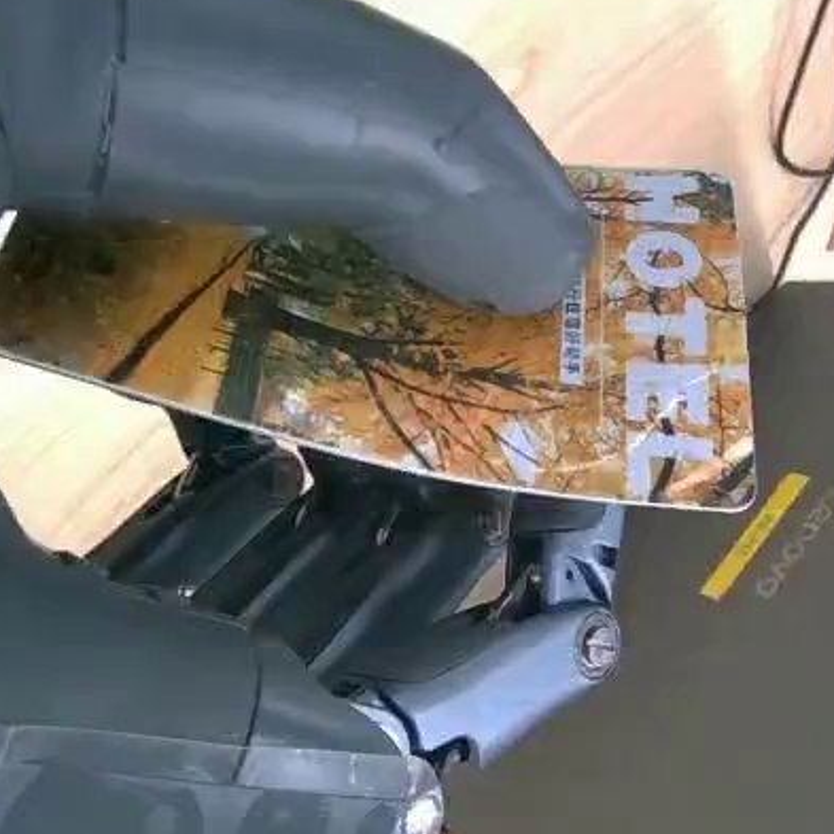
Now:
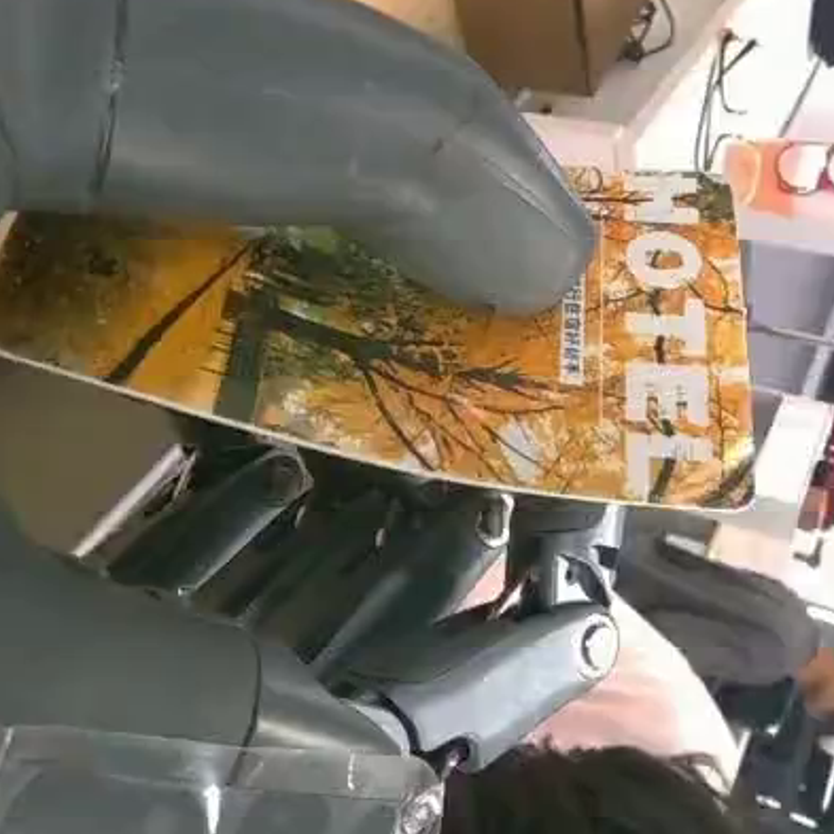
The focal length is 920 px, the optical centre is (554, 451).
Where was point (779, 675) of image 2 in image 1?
out of view
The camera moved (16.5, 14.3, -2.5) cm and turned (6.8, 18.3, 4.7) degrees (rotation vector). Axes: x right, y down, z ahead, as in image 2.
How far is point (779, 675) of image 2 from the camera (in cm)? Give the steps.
Match in image 1: out of view, so can't triangulate
Depth ≈ 196.6 cm
